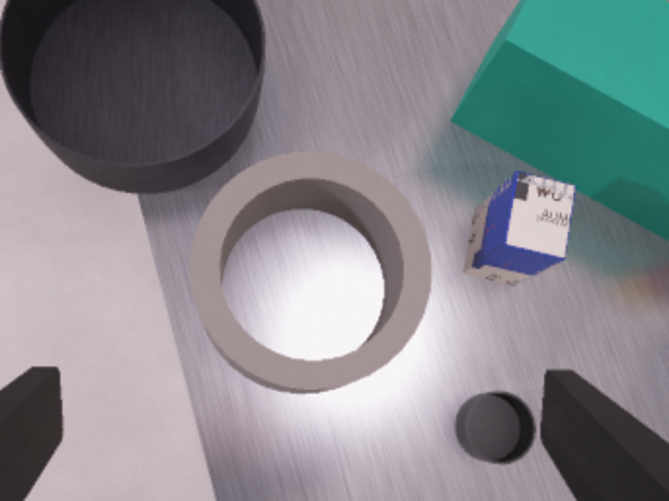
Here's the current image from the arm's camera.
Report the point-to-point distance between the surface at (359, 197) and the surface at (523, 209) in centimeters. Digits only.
6.8

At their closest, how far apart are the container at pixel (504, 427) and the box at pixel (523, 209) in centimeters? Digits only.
5.3

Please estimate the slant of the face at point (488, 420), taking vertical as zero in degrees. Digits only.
90

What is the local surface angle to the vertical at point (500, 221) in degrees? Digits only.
1

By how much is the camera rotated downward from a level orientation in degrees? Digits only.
76

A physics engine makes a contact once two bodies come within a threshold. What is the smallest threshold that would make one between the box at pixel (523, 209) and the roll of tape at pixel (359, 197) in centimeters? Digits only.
2.7

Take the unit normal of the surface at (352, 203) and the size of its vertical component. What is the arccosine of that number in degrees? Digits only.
90

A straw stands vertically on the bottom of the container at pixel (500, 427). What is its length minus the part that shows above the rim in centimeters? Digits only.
1.6

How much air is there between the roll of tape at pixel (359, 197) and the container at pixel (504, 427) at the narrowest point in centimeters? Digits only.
4.2

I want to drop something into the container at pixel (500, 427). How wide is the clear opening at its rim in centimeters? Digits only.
3.0

